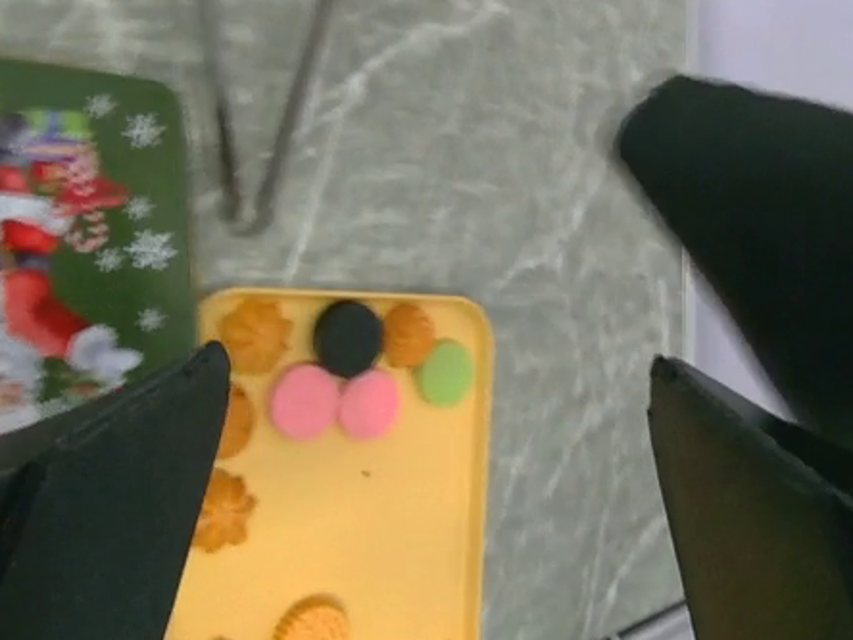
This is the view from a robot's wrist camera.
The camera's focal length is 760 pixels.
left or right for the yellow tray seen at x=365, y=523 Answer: left
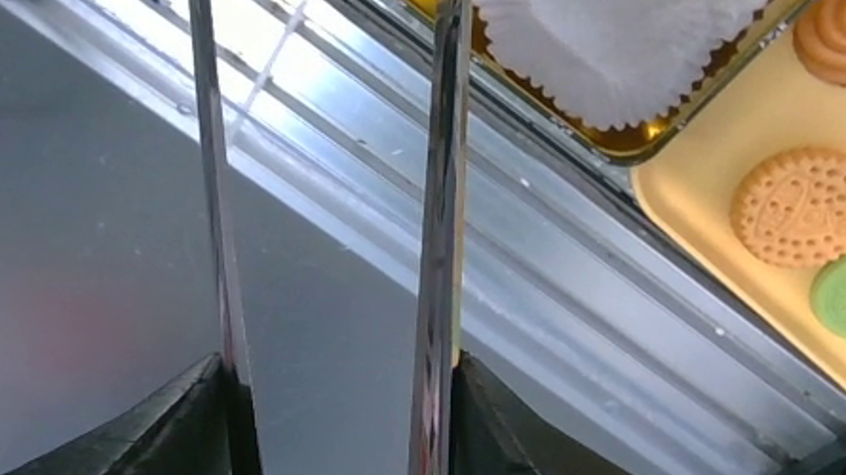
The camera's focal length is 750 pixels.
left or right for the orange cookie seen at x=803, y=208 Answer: right
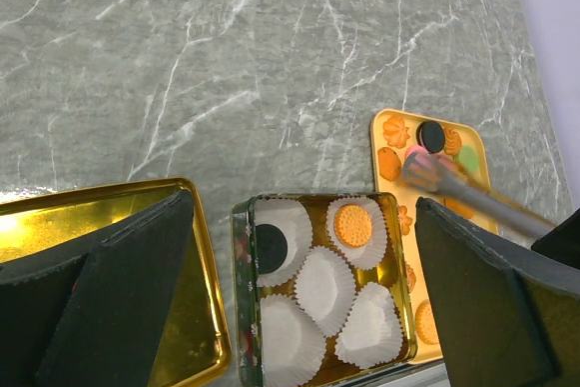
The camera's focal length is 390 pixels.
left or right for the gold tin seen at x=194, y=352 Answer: left
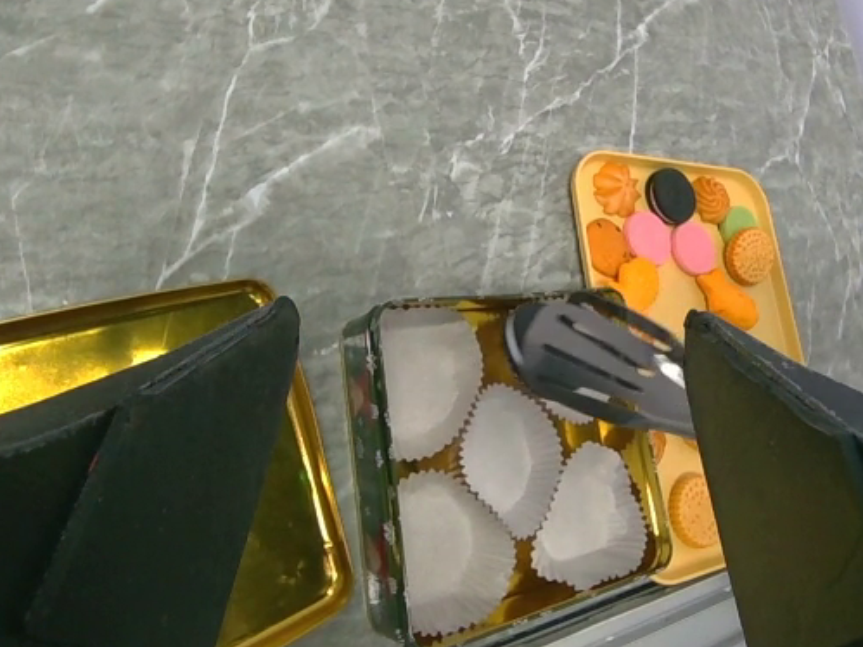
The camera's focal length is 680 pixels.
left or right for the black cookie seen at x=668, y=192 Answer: right
